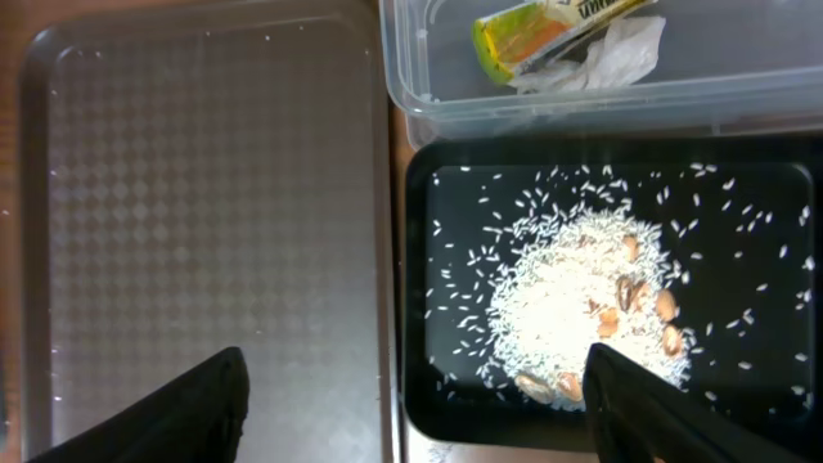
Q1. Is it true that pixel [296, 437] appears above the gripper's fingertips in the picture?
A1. No

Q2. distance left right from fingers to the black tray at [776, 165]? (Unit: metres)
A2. Right 0.236 metres

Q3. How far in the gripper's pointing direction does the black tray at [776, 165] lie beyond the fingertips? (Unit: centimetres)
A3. Around 19.0 centimetres

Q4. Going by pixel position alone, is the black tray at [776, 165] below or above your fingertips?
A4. Above

